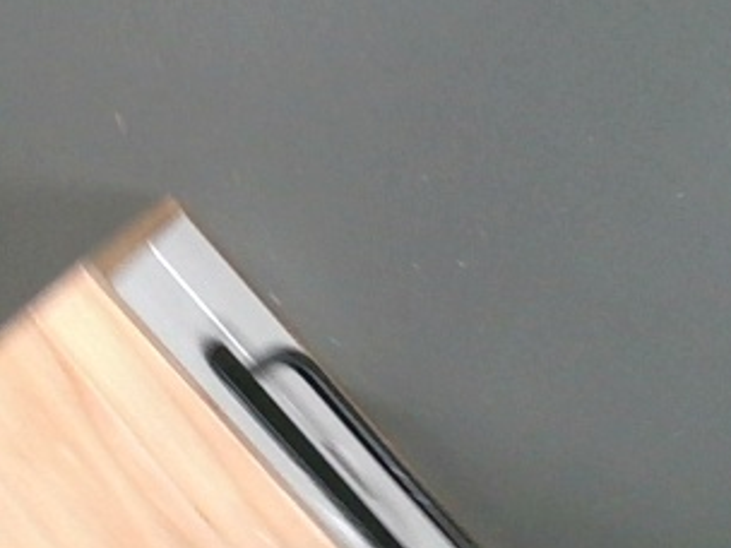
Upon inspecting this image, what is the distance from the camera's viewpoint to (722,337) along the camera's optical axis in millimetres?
606

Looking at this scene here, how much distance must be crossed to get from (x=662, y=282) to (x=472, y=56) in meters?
0.184

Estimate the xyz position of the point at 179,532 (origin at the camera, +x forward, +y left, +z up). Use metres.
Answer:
(0.391, 0.079, -0.110)

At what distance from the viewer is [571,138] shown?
576 millimetres

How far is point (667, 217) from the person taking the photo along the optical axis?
0.589m

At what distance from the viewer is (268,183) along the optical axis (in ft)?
1.892

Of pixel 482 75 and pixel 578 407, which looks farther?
pixel 578 407

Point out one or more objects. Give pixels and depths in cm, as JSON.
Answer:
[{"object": "handle", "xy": [337, 453], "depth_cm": 45.8}]

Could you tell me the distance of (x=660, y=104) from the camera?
573 mm

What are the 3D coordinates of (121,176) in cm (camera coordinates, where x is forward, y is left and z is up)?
(57.2, 15.3, 6.1)

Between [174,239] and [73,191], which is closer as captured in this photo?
[174,239]

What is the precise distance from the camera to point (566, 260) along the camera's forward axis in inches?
23.33

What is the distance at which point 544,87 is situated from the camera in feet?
1.867

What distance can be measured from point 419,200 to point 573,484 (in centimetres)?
21.4

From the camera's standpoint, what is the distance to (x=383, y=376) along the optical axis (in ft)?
1.986

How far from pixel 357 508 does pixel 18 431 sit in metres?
0.158

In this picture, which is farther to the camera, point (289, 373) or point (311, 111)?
point (311, 111)

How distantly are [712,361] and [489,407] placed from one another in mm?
142
